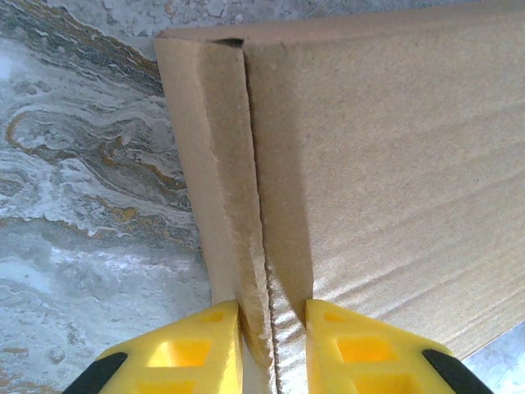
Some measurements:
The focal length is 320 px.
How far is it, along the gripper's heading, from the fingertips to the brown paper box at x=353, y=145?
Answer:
0.9 cm.
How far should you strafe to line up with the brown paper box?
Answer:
2.0 cm right.
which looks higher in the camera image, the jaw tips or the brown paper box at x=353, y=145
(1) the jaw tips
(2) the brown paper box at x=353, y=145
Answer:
2
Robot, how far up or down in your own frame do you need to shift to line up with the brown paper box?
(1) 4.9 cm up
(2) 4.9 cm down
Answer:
1
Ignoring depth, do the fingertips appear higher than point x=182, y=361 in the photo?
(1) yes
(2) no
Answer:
1
